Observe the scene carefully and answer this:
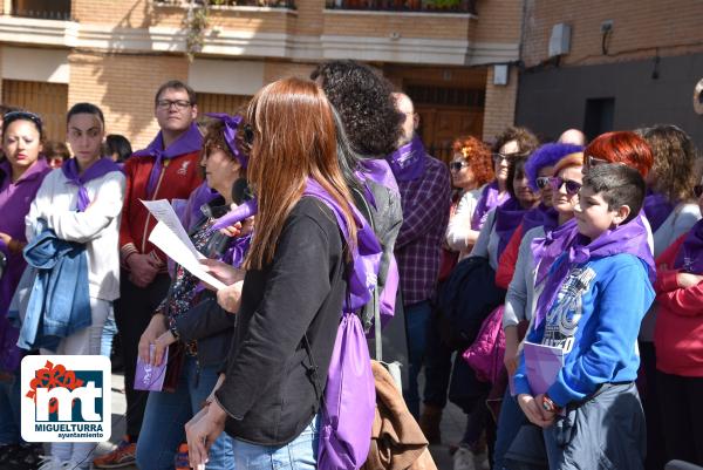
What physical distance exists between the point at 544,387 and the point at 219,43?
15.6m

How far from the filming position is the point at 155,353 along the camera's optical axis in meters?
4.25

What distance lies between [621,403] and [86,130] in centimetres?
345

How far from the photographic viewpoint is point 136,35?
19.4 m

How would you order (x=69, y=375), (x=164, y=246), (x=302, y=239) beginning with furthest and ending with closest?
1. (x=69, y=375)
2. (x=164, y=246)
3. (x=302, y=239)

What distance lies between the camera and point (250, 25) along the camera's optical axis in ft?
61.8

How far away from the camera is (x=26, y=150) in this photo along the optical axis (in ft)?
20.5

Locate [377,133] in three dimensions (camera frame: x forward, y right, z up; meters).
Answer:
(4.05, 0.10, 0.40)

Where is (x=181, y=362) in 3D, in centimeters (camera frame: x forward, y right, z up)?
(438, -73, -54)

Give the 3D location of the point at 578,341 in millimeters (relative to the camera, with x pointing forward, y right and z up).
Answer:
(3973, 877, -412)

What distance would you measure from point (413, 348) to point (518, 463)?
5.23 ft

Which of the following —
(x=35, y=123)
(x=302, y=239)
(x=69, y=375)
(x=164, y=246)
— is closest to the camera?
(x=302, y=239)

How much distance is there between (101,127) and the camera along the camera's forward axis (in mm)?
6016

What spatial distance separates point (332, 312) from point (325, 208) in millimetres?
314

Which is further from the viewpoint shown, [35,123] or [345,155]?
[35,123]

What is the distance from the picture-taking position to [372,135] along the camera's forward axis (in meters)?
4.04

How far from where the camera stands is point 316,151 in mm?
3004

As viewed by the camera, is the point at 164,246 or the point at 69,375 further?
the point at 69,375

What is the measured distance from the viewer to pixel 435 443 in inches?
267

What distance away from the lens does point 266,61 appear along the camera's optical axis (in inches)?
750

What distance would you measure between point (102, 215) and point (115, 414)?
2046mm

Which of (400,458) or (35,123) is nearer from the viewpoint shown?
(400,458)

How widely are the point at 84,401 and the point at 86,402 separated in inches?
0.7
